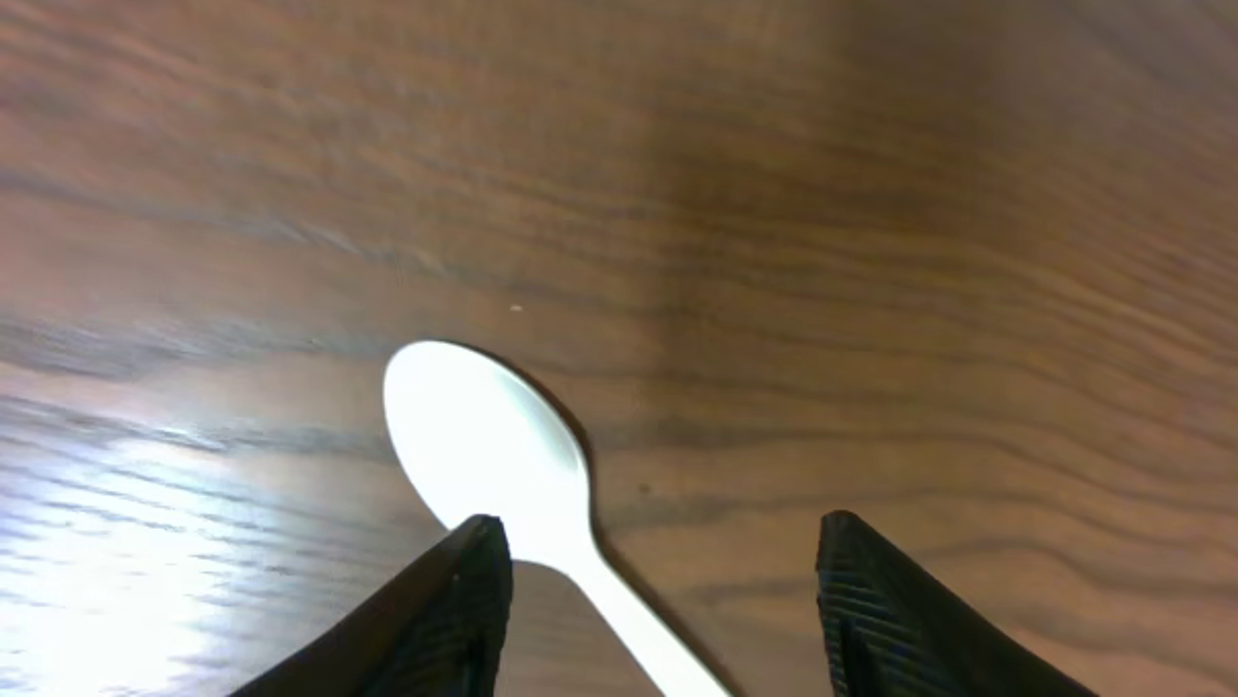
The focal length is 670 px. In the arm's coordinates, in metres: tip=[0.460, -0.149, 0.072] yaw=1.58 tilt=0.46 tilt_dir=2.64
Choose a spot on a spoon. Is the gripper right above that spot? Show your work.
Spoon: at (486, 447)
Spot straight below the gripper: (580, 449)
Offset right in the picture ≈ -0.024 m
Offset up in the picture ≈ 0.001 m
Picture right, in the arm's axes = (cos(yaw), sin(yaw)) = (cos(1.58), sin(1.58)) = (-0.009, 1.000)
Picture up, in the arm's axes = (-sin(yaw), cos(yaw)) = (-1.000, -0.009)
Move = offset right × picture right + offset up × picture up = -0.024 × (-0.009, 1.000) + 0.001 × (-1.000, -0.009) = (-0.001, -0.024) m
Target = tip + move = (0.460, -0.149) + (-0.001, -0.024) = (0.459, -0.173) m
Length of the move = √((-0.001)² + (-0.024)²) = 0.024 m
Lined up (within 0.02 m)? 0.024 ≥ 0.02, so no
